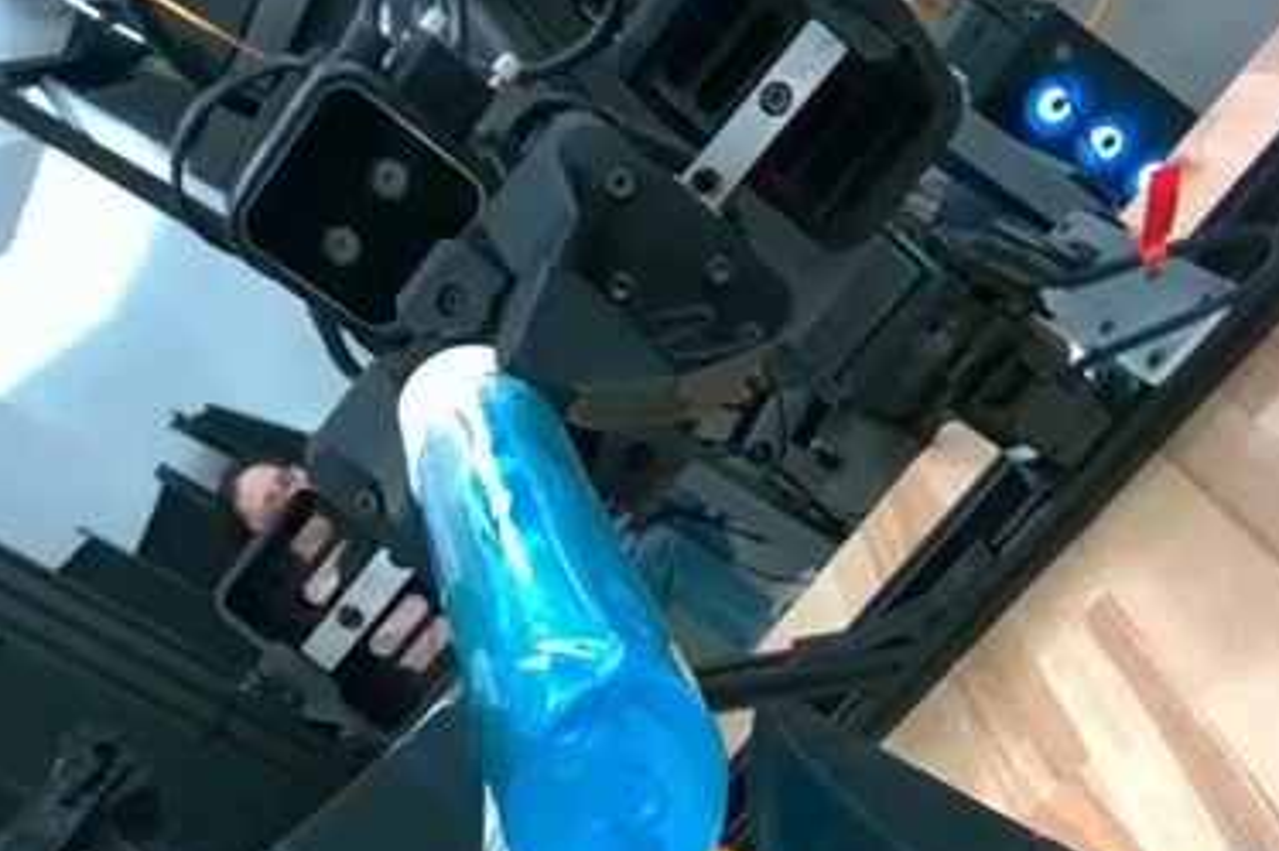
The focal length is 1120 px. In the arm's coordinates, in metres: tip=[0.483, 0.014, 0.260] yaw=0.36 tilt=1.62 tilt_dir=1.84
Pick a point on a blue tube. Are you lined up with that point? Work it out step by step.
Blue tube: at (600, 750)
Where the gripper would land if lowered straight down: (631, 764)
Offset right in the image ≈ 0.002 m
Offset up in the image ≈ -0.006 m
Image right, in the arm's axes = (cos(yaw), sin(yaw)) = (cos(0.36), sin(0.36)) = (0.936, 0.352)
Image up, in the arm's axes = (-sin(yaw), cos(yaw)) = (-0.352, 0.936)
Move = offset right · image right + offset up · image up = 0.002 · (0.936, 0.352) + (-0.006) · (-0.352, 0.936) = (0.004, -0.005) m
Target = tip + move = (0.483, 0.014) + (0.004, -0.005) = (0.487, 0.009) m
Length of the move = √(0.004² + (-0.005)²) = 0.006 m
Lined up (within 0.02 m)? 0.006 < 0.02, so yes
